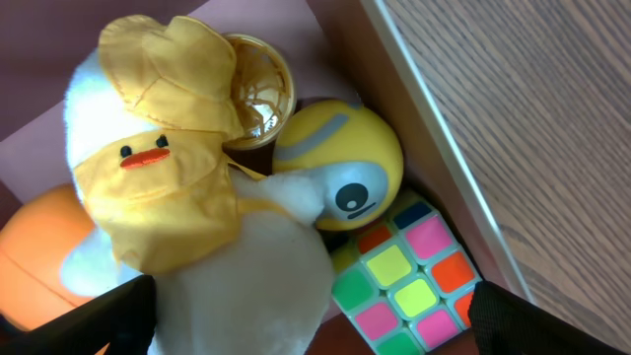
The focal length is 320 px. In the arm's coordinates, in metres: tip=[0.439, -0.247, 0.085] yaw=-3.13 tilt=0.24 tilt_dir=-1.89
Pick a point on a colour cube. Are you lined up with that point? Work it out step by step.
Colour cube: at (408, 276)
Going straight down, the gripper lands at: (311, 270)
Gap right in the picture ~ 0.041 m
Gap up in the picture ~ -0.012 m
Picture right, in the arm's axes = (cos(yaw), sin(yaw)) = (cos(-3.13), sin(-3.13)) = (-1.000, -0.012)
Picture up, in the arm's axes = (-sin(yaw), cos(yaw)) = (0.012, -1.000)
Move = gap right * picture right + gap up * picture up = 0.041 * (-1.000, -0.012) + (-0.012) * (0.012, -1.000) = (-0.041, 0.012) m
Goal = tip + move = (0.439, -0.247) + (-0.041, 0.012) = (0.398, -0.235) m
Distance to move = sqrt((-0.041)**2 + 0.012**2) = 0.043 m
Lined up (within 0.02 m)? 0.043 >= 0.02, so no
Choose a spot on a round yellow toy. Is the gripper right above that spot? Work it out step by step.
Round yellow toy: at (336, 142)
Going straight down, the gripper lands at: (311, 270)
Gap right in the picture ~ 0.010 m
Gap up in the picture ~ 0.041 m
Picture right, in the arm's axes = (cos(yaw), sin(yaw)) = (cos(-3.13), sin(-3.13)) = (-1.000, -0.012)
Picture up, in the arm's axes = (-sin(yaw), cos(yaw)) = (0.012, -1.000)
Move = gap right * picture right + gap up * picture up = 0.010 * (-1.000, -0.012) + 0.041 * (0.012, -1.000) = (-0.010, -0.041) m
Goal = tip + move = (0.439, -0.247) + (-0.010, -0.041) = (0.429, -0.288) m
Distance to move = sqrt((-0.010)**2 + (-0.041)**2) = 0.042 m
Lined up (within 0.02 m)? 0.042 >= 0.02, so no
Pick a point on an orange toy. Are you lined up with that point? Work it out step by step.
Orange toy: at (51, 225)
Going straight down, the gripper lands at: (311, 270)
Gap right in the picture ~ -0.099 m
Gap up in the picture ~ 0.008 m
Picture right, in the arm's axes = (cos(yaw), sin(yaw)) = (cos(-3.13), sin(-3.13)) = (-1.000, -0.012)
Picture up, in the arm's axes = (-sin(yaw), cos(yaw)) = (0.012, -1.000)
Move = gap right * picture right + gap up * picture up = -0.099 * (-1.000, -0.012) + 0.008 * (0.012, -1.000) = (0.099, -0.007) m
Goal = tip + move = (0.439, -0.247) + (0.099, -0.007) = (0.538, -0.254) m
Distance to move = sqrt(0.099**2 + (-0.007)**2) = 0.099 m
Lined up (within 0.02 m)? 0.099 >= 0.02, so no
